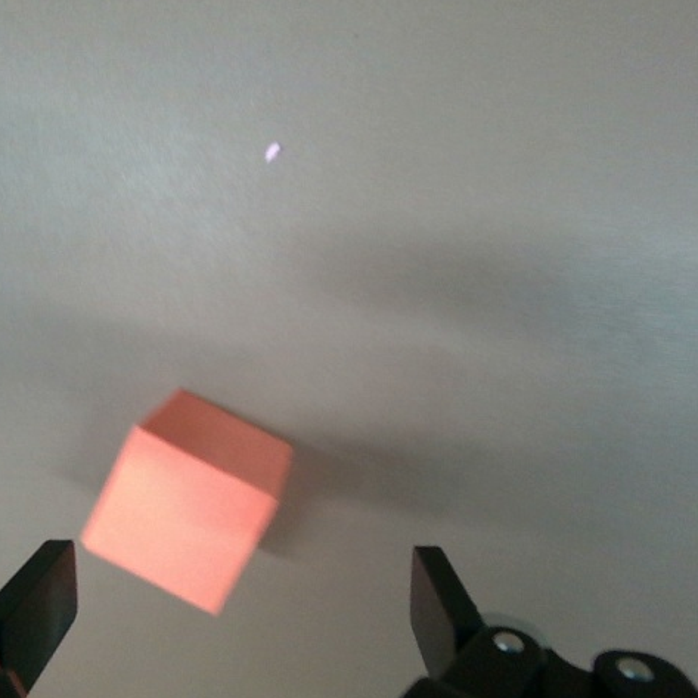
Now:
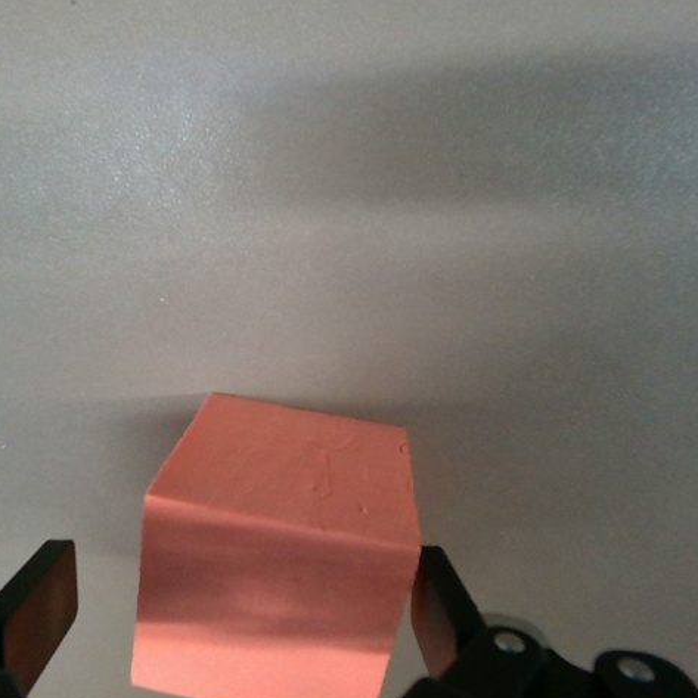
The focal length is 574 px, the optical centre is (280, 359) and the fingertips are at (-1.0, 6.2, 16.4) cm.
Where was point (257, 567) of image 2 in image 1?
[187, 484]
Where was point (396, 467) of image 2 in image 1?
[280, 462]
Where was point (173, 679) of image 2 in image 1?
[109, 544]
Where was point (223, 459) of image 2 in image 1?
[182, 425]
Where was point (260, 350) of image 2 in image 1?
[214, 371]
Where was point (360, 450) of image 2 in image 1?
[262, 447]
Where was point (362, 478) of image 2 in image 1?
[257, 459]
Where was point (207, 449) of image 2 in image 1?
[173, 416]
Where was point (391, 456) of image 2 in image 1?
[279, 456]
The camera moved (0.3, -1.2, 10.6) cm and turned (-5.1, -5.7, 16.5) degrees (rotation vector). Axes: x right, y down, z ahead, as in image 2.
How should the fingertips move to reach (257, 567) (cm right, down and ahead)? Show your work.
In image 1: (187, 484)
Lens distortion: small
With the camera's turn undone = (187, 484) rotated by (5.1, 5.7, -16.5) degrees = (276, 444)
Shift in y = 444 - 567 = -123 px
Pixels from centre = 444 - 359 = 85 px
Depth = (focal length × move down - pixels from centre × move ahead) / shift = (574 × (-1.2) - 85 × 10.6) / (-123) = (-688.8 - 901) / (-123) = -1589.8 / (-123) = 12.9 cm
Right of the camera = (x - centre x) × depth / focal length = (257 - 280) × 12.9 / 574 = -0.5 cm
Down from the camera = (y - centre y) × depth / focal length = (567 - 359) × 12.9 / 574 = 4.7 cm
Offset = (right, down, depth) - fingertips = (-0.5, 4.7, 12.9) - (-1.0, 6.2, 16.4) = (0.5, -1.5, -3.5) cm
Would the fingertips close on that exact spot? maybe
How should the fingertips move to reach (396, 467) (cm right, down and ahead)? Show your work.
In image 1: (280, 462)
Lens distortion: small
With the camera's turn undone = (280, 462) rotated by (5.1, 5.7, -16.5) degrees = (358, 399)
Shift in y = 399 - 467 = -68 px
Pixels from centre = 399 - 359 = 40 px
Depth = (focal length × move down - pixels from centre × move ahead) / shift = (574 × (-1.2) - 40 × 10.6) / (-68) = (-688.8 - 424) / (-68) = -1112.8 / (-68) = 16.4 cm
Right of the camera = (x - centre x) × depth / focal length = (396 - 280) × 16.4 / 574 = 3.3 cm
Down from the camera = (y - centre y) × depth / focal length = (467 - 359) × 16.4 / 574 = 3.1 cm
Offset = (right, down, depth) - fingertips = (3.3, 3.1, 16.4) - (-1.0, 6.2, 16.4) = (4.3, -3.1, 0.0) cm
Would the fingertips close on that exact spot? no
